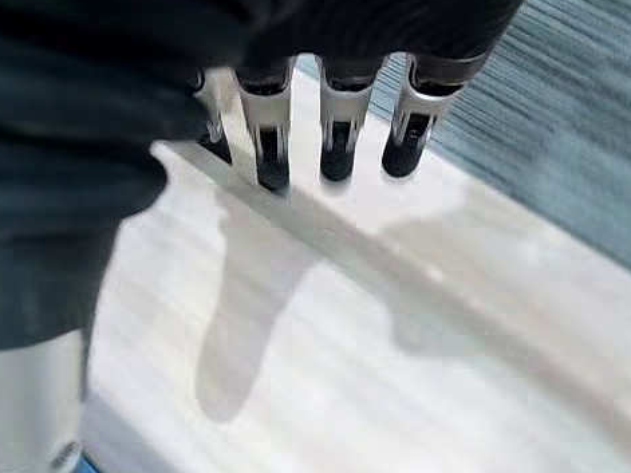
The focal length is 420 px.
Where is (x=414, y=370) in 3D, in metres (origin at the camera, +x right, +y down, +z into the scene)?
(0.024, 0.033, 0.105)

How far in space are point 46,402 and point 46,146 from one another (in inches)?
1.71

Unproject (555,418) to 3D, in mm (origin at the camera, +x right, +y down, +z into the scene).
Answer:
(54, 42, 102)

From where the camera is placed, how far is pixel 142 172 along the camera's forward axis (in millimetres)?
62

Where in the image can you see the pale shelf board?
(377, 369)

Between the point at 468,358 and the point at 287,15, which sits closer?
the point at 287,15

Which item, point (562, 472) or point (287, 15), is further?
point (562, 472)

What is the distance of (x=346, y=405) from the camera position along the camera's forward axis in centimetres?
10.6

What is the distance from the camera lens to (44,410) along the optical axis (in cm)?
6.4

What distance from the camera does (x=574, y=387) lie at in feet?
0.36

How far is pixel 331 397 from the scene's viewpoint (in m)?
0.11

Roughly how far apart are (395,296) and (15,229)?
0.09 meters

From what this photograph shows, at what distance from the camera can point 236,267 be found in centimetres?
11.5

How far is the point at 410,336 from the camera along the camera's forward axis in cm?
10.6

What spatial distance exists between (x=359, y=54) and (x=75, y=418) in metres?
0.09

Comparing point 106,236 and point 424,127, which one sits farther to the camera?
point 424,127

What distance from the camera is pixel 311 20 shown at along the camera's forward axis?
70mm

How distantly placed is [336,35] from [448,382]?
0.260ft
